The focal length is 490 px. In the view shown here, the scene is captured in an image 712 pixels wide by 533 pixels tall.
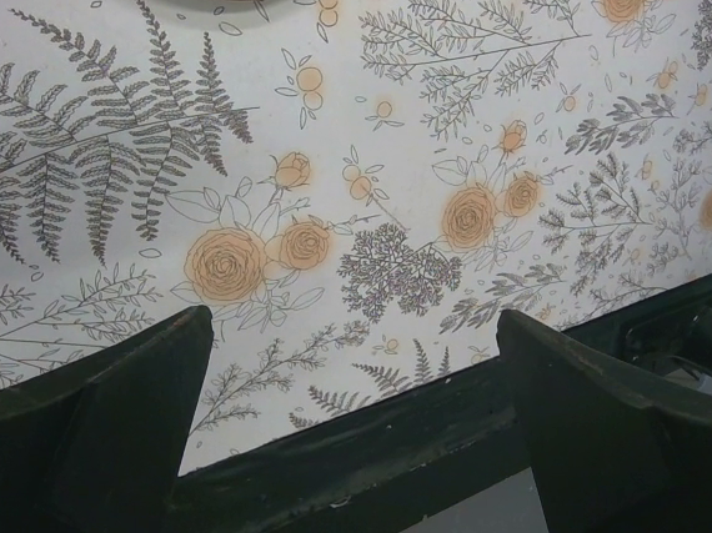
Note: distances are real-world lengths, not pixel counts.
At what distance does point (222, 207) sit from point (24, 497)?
0.579 ft

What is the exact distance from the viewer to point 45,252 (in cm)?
20.7

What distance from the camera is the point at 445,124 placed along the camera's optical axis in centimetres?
27.0

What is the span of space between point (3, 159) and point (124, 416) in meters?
0.150

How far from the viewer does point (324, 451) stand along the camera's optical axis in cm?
30.8

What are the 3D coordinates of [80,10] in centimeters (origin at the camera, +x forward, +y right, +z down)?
(18.5, -10.6, -9.8)

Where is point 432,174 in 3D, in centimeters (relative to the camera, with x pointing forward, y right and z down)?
(27.7, 4.4, -5.2)

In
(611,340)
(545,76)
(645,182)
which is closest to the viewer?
(545,76)

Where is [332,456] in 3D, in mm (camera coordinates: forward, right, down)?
(313, -15, 121)

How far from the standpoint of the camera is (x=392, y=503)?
352 mm

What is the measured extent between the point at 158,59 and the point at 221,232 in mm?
80

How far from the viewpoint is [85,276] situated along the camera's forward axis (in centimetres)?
21.6

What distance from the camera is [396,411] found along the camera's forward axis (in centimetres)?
32.4

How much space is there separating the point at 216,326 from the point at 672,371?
1.385 ft

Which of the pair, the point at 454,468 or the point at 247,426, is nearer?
the point at 247,426

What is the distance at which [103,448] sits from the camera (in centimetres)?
8.8

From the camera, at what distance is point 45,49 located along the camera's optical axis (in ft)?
0.605

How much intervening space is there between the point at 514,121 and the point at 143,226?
0.214 m

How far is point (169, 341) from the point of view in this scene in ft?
0.384

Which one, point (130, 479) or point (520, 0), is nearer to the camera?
point (130, 479)

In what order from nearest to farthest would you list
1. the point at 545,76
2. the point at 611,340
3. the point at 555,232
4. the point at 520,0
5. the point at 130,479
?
the point at 130,479, the point at 520,0, the point at 545,76, the point at 555,232, the point at 611,340

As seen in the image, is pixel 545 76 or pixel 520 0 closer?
pixel 520 0

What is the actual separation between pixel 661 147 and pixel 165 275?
0.350 metres
